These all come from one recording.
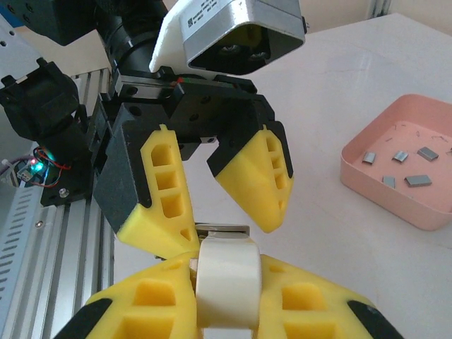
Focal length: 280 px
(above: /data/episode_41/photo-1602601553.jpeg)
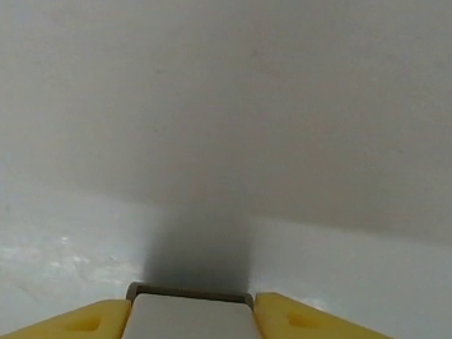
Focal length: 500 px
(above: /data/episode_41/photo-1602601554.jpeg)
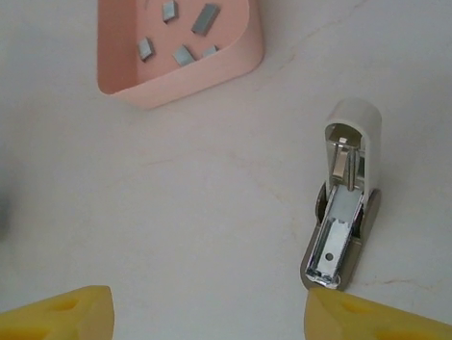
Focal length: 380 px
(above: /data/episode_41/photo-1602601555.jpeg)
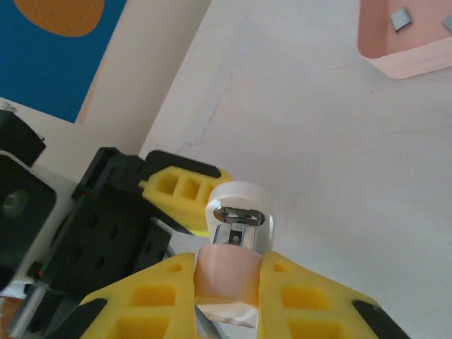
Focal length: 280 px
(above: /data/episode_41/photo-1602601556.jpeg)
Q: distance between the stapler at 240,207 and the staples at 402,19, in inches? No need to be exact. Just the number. 10
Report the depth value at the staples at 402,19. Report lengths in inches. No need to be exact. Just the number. 9
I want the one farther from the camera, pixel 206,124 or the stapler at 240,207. pixel 206,124
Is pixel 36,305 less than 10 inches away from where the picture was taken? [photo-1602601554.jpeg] Yep.
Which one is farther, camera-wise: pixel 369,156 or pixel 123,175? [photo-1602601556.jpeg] pixel 369,156
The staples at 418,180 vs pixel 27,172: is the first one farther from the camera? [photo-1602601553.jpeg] Nope.
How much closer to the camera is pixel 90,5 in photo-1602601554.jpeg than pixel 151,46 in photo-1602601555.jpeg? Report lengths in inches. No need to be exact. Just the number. 9
